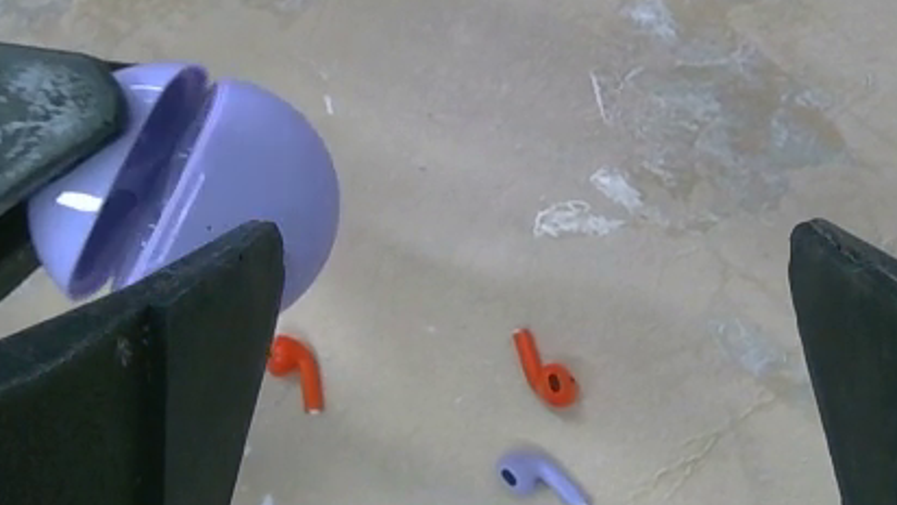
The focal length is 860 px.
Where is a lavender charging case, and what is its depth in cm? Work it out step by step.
Pixel: (210, 157)
Edge pixels: (60, 178), (339, 190)
Apparent size = √((339 - 60)² + (190 - 178)²) = 279 px
Physical size ≈ 4.9 cm
Depth = focal length × physical size / apparent size = 860 × 4.9 / 279 = 15.1 cm
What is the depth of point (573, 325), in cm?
30.8
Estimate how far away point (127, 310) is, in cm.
10.1
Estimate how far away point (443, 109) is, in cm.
34.7
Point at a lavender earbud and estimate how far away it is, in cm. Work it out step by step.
Pixel: (523, 469)
Edge pixels: (498, 463), (581, 489)
Apparent size = √((581 - 498)² + (489 - 463)²) = 87 px
Physical size ≈ 3.0 cm
Depth = focal length × physical size / apparent size = 860 × 3.0 / 87 = 29.7 cm
